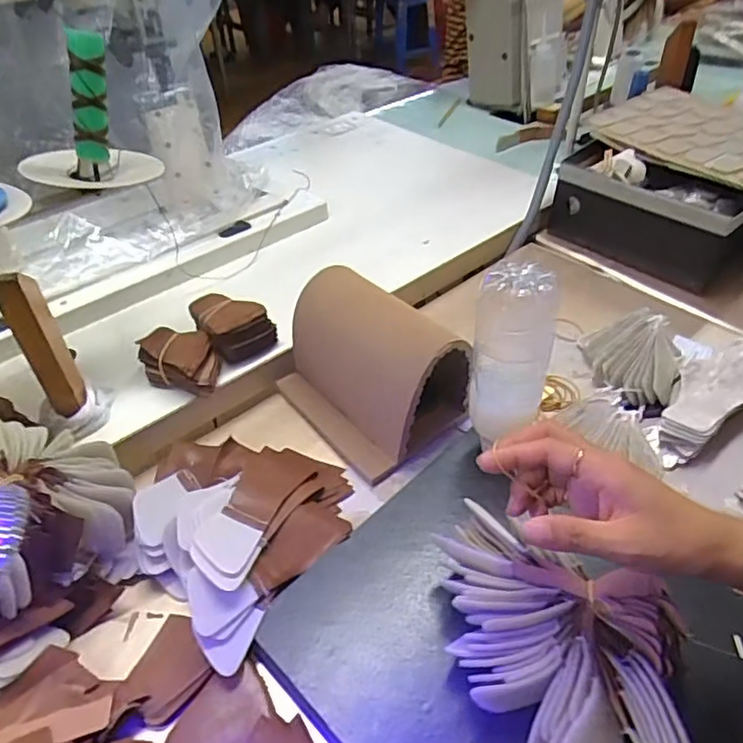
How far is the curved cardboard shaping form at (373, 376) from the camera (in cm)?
62.7
